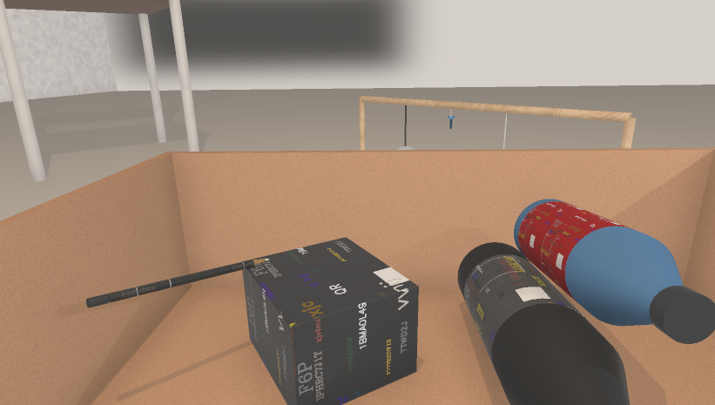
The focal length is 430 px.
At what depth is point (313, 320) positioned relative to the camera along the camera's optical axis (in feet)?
1.023

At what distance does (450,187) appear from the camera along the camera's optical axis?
1.574ft

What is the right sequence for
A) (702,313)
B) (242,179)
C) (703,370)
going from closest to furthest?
(702,313) → (703,370) → (242,179)

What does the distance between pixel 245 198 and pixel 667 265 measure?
396 millimetres

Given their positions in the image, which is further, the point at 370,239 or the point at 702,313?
the point at 370,239

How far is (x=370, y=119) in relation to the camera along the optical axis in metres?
2.078

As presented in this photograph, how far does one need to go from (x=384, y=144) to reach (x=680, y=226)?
1038mm

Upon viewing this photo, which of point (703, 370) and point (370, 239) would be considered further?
point (370, 239)

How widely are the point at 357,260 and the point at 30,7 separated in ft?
4.588

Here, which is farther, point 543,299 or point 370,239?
point 370,239

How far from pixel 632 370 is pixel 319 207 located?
337 millimetres

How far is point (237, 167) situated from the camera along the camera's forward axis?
1.597 ft

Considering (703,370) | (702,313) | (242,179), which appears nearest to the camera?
(702,313)

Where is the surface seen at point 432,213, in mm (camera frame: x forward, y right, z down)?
(490, 84, 13)

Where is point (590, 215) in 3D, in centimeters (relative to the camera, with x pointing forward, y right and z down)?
(35.8, 19.2, 1.1)

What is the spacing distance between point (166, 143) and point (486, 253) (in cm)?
140.8

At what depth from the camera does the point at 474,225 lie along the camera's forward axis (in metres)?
0.492

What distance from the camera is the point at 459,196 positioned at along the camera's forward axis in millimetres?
482

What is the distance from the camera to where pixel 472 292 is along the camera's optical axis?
0.396 metres

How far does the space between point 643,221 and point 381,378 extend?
0.342 metres

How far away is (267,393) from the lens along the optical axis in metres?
0.362

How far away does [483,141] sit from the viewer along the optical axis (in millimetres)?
1469

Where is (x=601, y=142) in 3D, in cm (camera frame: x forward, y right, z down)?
(141.5, 79.4, -19.6)
